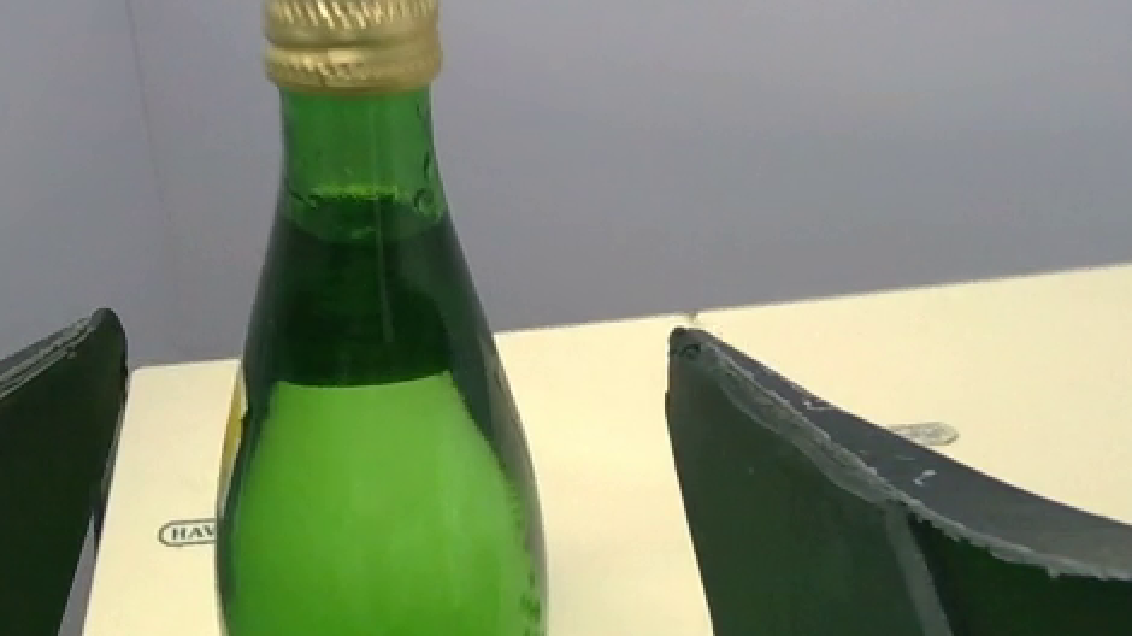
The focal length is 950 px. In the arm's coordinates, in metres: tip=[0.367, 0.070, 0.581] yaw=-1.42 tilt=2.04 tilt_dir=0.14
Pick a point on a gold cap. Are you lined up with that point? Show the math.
Gold cap: pixel (350, 27)
Spot straight below the gripper: (400, 592)
Offset right in the picture ~ -0.006 m
Offset up in the picture ~ 0.010 m
Picture right, in the arm's axes = (cos(yaw), sin(yaw)) = (cos(-1.42), sin(-1.42)) = (0.150, -0.989)
Picture up, in the arm's axes = (-sin(yaw), cos(yaw)) = (0.989, 0.150)
Move = offset right * picture right + offset up * picture up = -0.006 * (0.150, -0.989) + 0.010 * (0.989, 0.150) = (0.009, 0.007) m
Goal = tip + move = (0.367, 0.070) + (0.009, 0.007) = (0.376, 0.077) m
Length of the move = sqrt(0.009**2 + 0.007**2) = 0.011 m
Lined up (within 0.02 m)? 0.011 < 0.02, so yes
